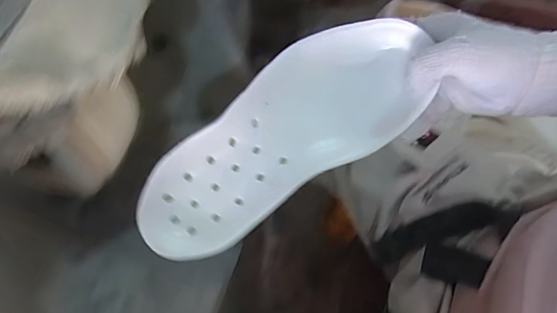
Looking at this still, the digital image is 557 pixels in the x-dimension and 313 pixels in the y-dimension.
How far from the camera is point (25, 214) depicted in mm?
579

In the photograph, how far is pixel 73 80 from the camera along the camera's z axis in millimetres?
193

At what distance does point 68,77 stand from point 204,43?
407 millimetres

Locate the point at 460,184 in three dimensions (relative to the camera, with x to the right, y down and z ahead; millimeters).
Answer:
(214, 33, 458)

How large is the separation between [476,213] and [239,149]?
273 mm

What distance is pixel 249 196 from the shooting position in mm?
345

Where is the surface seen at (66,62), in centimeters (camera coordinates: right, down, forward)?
(-10.5, -4.6, 19.1)

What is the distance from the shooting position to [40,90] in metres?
0.185

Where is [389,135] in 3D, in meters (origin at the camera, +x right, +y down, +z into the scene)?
(0.099, -0.019, 0.347)

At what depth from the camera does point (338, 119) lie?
359 mm

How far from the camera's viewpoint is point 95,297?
58.3 centimetres

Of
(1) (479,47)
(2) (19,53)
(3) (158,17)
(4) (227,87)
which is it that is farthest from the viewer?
(4) (227,87)

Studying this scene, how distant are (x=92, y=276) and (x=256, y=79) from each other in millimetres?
447

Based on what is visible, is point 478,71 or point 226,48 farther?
point 226,48

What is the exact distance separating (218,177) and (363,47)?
180 millimetres

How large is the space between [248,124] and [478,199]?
0.901ft

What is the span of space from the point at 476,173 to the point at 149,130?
0.620m

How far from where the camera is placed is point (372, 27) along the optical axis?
0.355m

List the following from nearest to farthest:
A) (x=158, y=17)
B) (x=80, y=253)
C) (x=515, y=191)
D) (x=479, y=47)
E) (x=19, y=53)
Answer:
(x=19, y=53), (x=479, y=47), (x=515, y=191), (x=158, y=17), (x=80, y=253)

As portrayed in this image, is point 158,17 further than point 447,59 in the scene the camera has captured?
Yes

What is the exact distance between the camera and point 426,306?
40.0 centimetres

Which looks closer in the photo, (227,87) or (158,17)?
(158,17)

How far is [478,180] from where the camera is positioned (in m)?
0.457
